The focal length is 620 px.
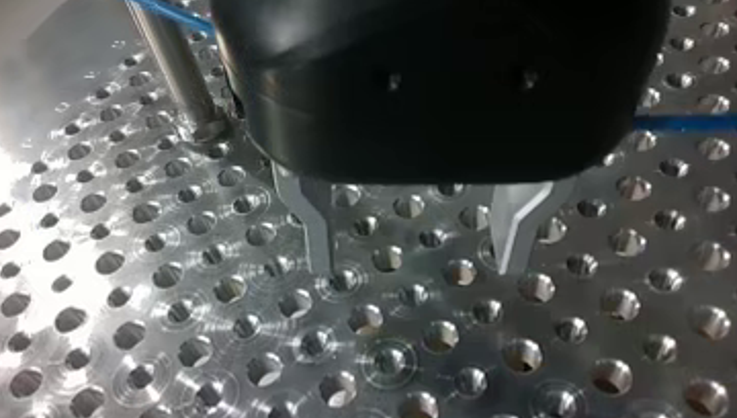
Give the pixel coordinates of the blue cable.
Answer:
(148, 5)

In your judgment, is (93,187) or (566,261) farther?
(93,187)

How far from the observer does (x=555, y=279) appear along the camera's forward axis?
16.1 cm

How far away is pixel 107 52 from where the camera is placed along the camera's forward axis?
0.859 feet

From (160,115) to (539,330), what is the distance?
0.155 meters

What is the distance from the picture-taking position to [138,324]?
0.170 metres

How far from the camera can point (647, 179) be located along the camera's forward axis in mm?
179

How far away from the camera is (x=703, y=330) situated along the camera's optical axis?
0.147 metres

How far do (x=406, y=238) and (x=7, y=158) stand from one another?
0.493 feet

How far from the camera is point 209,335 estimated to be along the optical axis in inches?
6.46

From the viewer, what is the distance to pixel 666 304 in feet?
0.499

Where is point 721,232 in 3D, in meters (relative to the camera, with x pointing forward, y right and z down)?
(0.164, 0.093, 0.006)

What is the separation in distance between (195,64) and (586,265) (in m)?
0.133

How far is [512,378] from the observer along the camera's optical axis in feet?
0.475

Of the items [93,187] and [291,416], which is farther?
[93,187]

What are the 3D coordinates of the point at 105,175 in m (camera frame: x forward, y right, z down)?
(0.212, -0.089, -0.011)

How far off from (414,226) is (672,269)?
0.224 ft

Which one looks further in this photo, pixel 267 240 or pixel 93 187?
pixel 93 187
